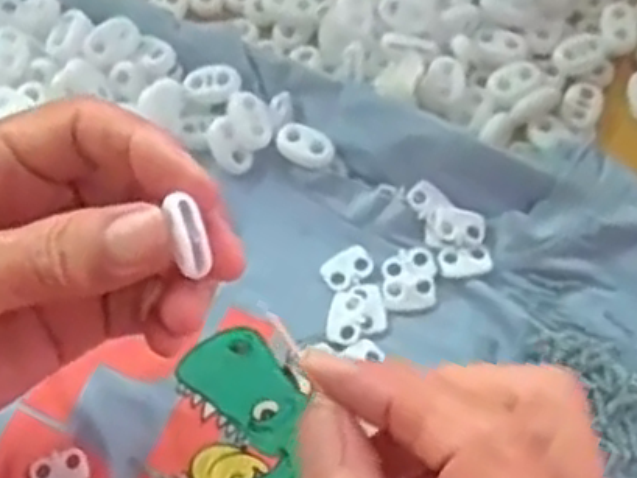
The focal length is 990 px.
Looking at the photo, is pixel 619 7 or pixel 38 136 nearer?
pixel 38 136

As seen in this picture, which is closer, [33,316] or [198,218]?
[198,218]

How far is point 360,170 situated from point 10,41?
0.142 metres

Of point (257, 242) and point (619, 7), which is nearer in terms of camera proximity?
point (257, 242)

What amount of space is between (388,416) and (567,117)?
0.668ft

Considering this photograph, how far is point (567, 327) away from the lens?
0.354 metres

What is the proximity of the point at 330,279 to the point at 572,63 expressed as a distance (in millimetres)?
132

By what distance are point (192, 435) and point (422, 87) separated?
0.513ft

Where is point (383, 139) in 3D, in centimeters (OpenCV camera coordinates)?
(2.4, -3.7, 36.7)

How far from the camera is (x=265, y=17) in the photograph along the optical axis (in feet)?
1.309

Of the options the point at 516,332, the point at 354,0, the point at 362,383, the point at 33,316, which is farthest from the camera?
the point at 354,0

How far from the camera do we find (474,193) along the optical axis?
36.7cm

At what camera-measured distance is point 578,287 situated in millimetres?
360

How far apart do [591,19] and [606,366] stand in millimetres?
147

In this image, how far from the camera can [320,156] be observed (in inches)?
14.43

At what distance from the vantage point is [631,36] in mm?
398

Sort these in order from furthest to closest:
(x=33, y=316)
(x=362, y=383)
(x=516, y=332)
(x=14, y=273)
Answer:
(x=516, y=332), (x=33, y=316), (x=14, y=273), (x=362, y=383)

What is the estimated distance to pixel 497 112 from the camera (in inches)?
14.95

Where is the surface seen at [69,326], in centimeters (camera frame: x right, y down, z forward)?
(-7.5, 2.6, 29.6)

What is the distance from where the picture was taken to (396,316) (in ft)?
1.154

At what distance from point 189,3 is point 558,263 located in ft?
0.589

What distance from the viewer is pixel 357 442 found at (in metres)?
0.230

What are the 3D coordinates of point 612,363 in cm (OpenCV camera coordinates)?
(10.1, 4.3, 34.8)
